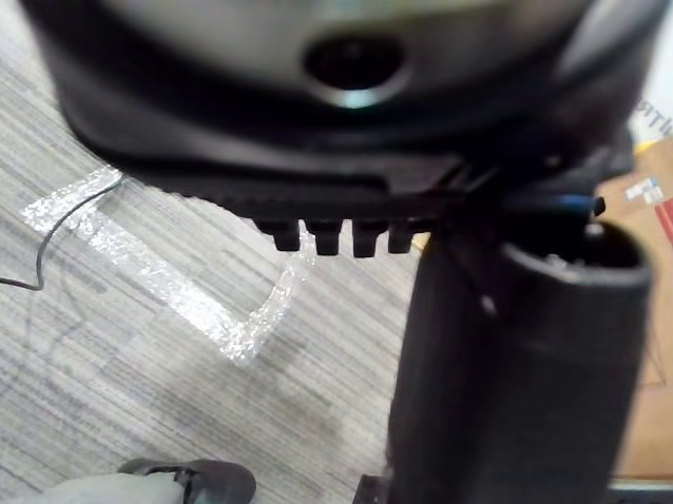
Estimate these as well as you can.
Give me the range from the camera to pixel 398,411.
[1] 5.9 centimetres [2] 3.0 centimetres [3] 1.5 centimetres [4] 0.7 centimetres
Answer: 1
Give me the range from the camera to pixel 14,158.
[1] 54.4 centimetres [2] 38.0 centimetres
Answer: 1
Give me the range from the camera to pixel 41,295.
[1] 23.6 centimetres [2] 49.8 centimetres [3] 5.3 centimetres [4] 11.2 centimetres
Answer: 2
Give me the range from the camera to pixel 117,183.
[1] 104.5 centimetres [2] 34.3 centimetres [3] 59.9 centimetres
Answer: 3
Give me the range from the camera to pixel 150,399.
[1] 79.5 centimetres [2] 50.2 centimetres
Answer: 2
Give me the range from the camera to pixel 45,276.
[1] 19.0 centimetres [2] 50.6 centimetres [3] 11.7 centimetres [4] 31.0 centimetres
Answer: 2
